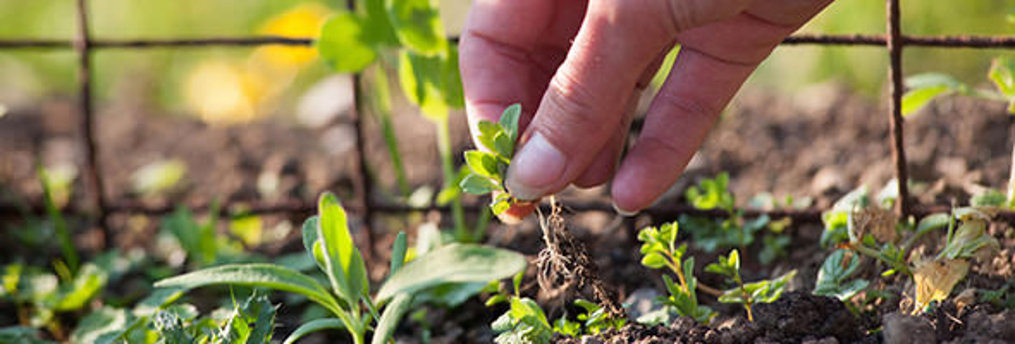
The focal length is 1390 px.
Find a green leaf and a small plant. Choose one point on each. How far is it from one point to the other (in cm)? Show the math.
Green leaf: at (255, 281), depth ≈ 40.7 cm
Small plant: at (492, 159), depth ≈ 40.2 cm
Offset across the image ≈ 7.8 cm
Depth offset = 40.7 - 40.2 = 0.5 cm
Straight-line distance = √(offset across the image² + depth offset²) = √(7.8² + 0.5²) = 7.8 cm
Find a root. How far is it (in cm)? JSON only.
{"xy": [570, 264], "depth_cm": 43.4}
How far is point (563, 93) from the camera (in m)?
0.385
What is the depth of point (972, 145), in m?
0.614
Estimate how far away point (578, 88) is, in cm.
38.1
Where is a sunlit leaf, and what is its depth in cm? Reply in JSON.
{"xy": [453, 269], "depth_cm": 39.3}
